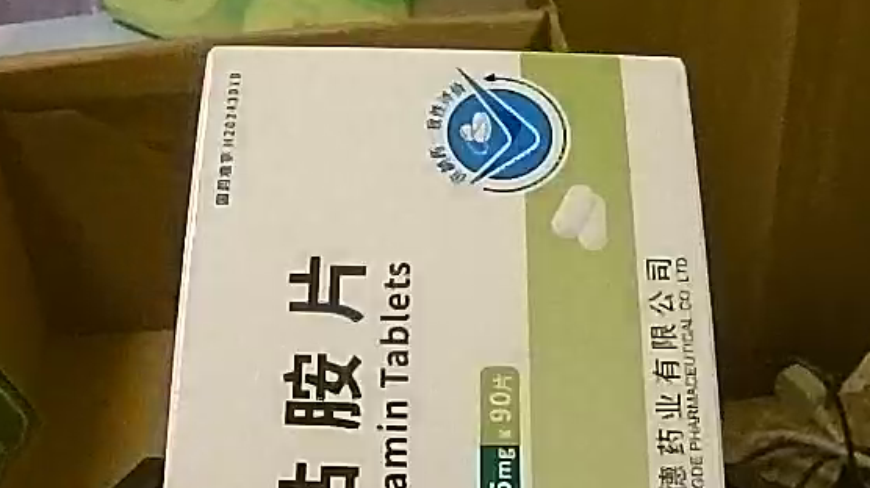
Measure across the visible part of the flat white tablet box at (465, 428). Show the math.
Real size ≈ 6.3 cm
Opposite edges: (167, 427), (721, 430)
Size in the image = √((721 − 167)² + (430 − 427)²) = 554 px
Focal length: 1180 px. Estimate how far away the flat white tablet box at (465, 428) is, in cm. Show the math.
Distance = focal length × real size ÷ size in the image = 1180 × 6.3 ÷ 554 = 13.4 cm
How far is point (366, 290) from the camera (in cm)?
13.7
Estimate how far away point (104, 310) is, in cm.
45.6
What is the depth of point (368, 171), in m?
0.144
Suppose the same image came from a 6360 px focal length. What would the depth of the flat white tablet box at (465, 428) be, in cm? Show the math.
Distance = focal length × real size ÷ size in the image = 6360 × 6.3 ÷ 554 = 72.3 cm
